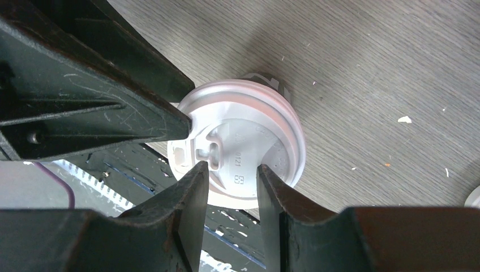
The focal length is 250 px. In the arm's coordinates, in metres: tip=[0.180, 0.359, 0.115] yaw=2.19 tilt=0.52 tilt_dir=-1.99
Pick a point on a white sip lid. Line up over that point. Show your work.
White sip lid: at (247, 133)
Going straight down, the gripper lands at: (233, 166)
Error right in the image: about 0.009 m
Error up in the image: about 0.023 m
Image right, in the arm's axes = (cos(yaw), sin(yaw)) = (cos(2.19), sin(2.19)) = (-0.580, 0.814)
Image up, in the arm's axes = (-sin(yaw), cos(yaw)) = (-0.814, -0.580)
Move = error right * image right + error up * image up = 0.009 * (-0.580, 0.814) + 0.023 * (-0.814, -0.580) = (-0.024, -0.006) m
Target = tip + move = (0.180, 0.359) + (-0.024, -0.006) = (0.156, 0.353) m
Distance to move = sqrt((-0.024)^2 + (-0.006)^2) = 0.025 m
Lined up before moving (within 0.02 m)? 0.025 >= 0.02, so no
